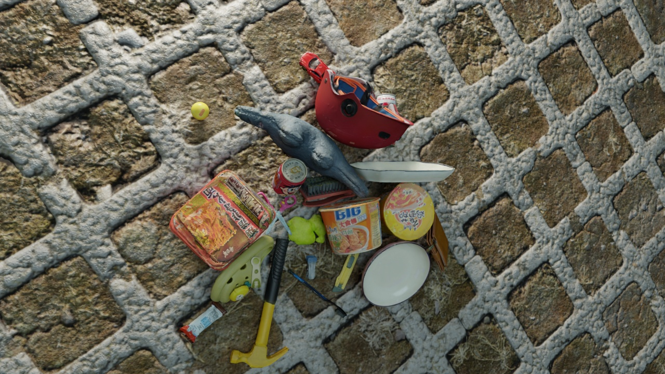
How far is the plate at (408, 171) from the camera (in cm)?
118.4
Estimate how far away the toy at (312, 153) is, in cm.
111.4
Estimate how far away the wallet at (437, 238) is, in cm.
121.4
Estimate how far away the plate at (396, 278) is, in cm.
118.9
